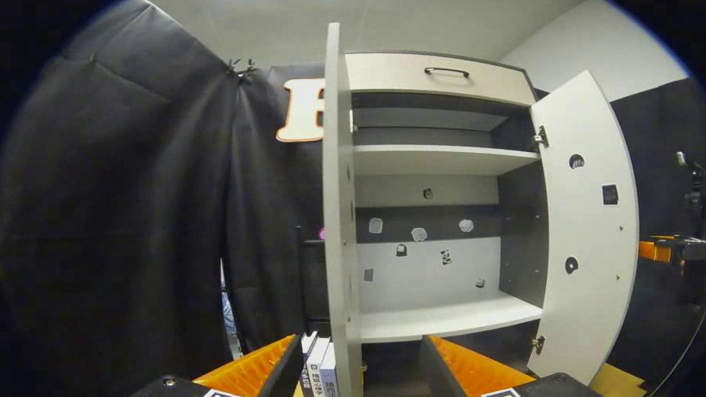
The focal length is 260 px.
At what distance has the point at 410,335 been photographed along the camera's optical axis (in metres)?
0.428

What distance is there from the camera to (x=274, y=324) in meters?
0.744

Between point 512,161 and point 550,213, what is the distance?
0.189 meters

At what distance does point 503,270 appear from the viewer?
26.51 inches

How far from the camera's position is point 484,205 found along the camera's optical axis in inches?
29.17

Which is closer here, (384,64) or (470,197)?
(384,64)

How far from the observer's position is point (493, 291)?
0.665 m

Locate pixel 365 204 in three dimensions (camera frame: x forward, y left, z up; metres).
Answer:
(0.743, -0.036, -0.019)

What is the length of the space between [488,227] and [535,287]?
285 millimetres

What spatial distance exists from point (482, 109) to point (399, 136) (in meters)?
0.280

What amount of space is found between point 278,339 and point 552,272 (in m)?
0.883

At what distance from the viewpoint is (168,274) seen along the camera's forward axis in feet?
1.476

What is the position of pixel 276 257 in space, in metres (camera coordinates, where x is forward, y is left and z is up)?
(0.786, 0.254, -0.215)

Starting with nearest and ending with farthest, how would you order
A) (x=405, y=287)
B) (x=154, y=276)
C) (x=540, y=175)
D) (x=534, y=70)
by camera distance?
(x=154, y=276) < (x=540, y=175) < (x=405, y=287) < (x=534, y=70)

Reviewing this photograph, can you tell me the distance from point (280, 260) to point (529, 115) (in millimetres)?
905

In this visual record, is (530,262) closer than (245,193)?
Yes

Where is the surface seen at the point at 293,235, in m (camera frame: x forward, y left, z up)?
(0.804, 0.197, -0.134)

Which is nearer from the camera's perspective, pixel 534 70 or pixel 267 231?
pixel 267 231

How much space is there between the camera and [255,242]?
2.565ft

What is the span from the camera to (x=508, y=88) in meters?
0.499

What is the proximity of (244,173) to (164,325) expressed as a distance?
0.598 m

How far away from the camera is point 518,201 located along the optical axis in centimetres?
61.8

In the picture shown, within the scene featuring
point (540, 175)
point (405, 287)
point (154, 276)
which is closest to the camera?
point (154, 276)
